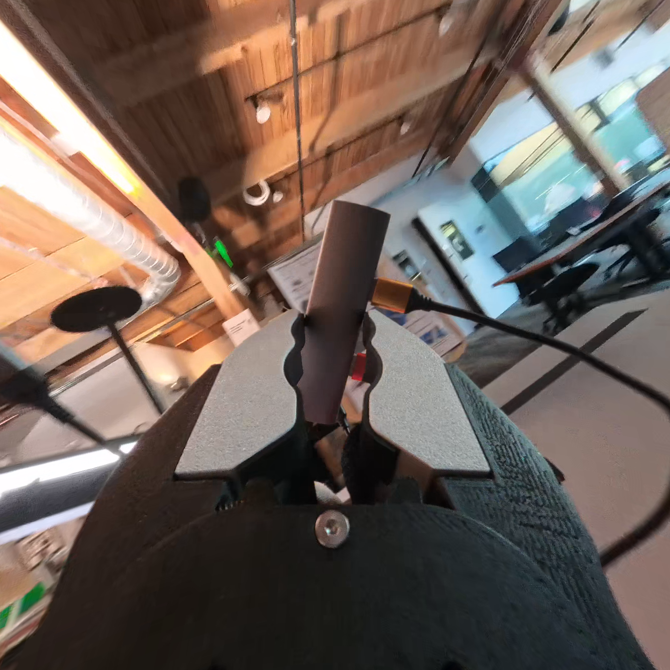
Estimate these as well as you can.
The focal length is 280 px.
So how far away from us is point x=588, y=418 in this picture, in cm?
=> 44.4 centimeters or so.
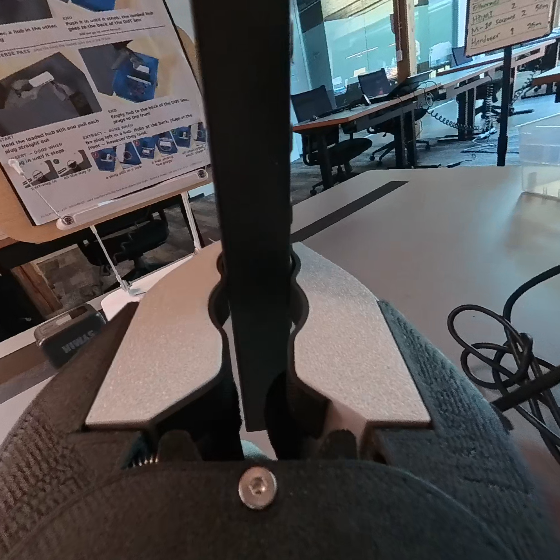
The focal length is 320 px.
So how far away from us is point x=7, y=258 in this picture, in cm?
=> 131.8 centimeters or so.
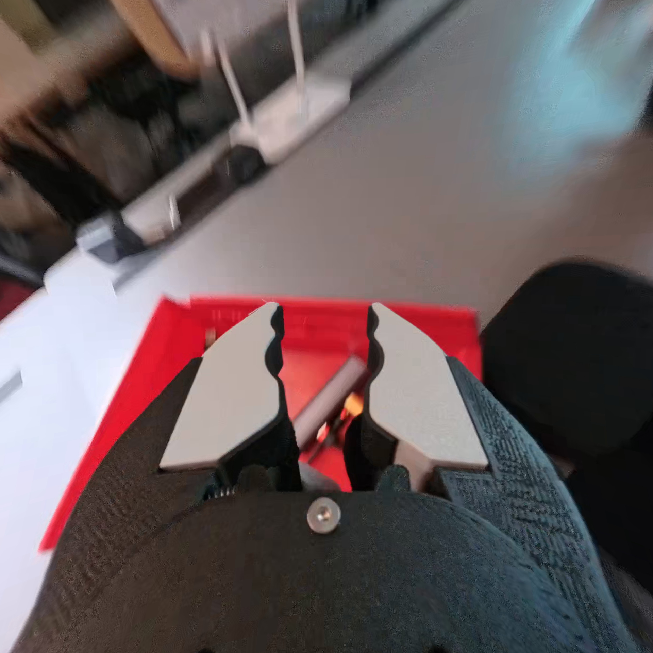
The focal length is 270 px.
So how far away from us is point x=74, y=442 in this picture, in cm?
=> 35.9 centimeters or so.
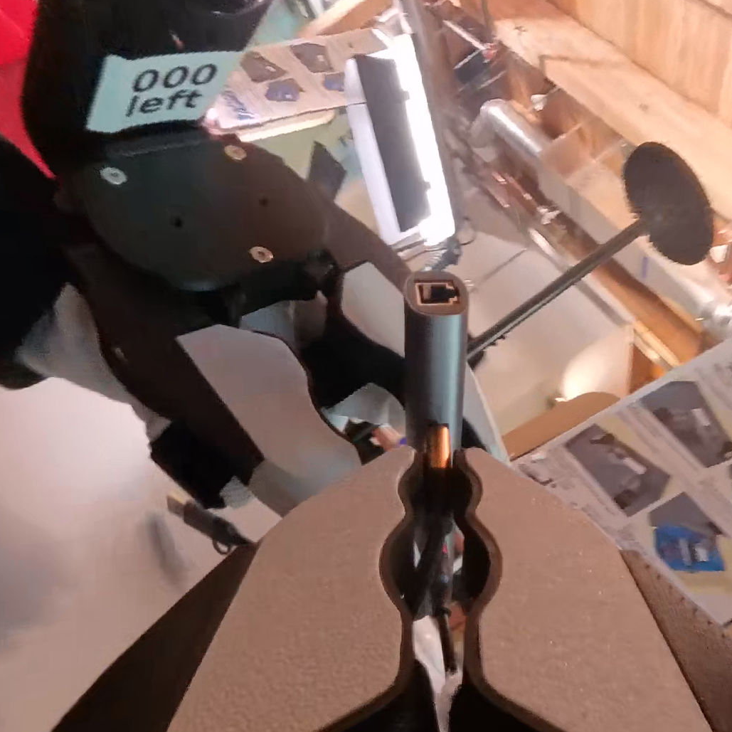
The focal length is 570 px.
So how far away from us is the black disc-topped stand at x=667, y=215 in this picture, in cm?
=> 184.6 centimeters or so.
